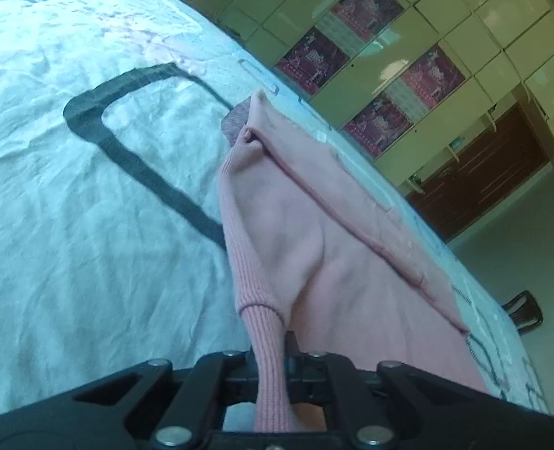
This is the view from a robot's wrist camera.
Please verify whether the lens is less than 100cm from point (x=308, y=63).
no
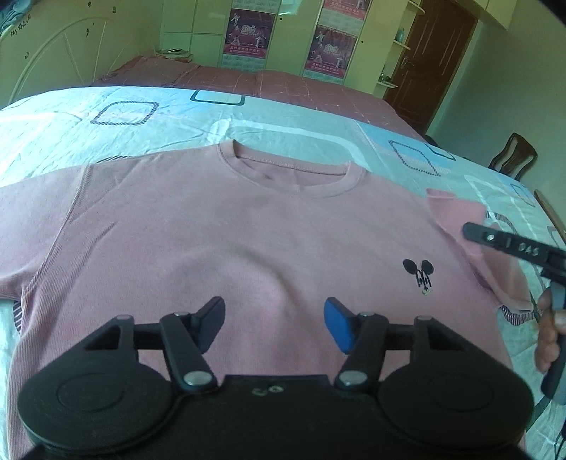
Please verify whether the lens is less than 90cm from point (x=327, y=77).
no
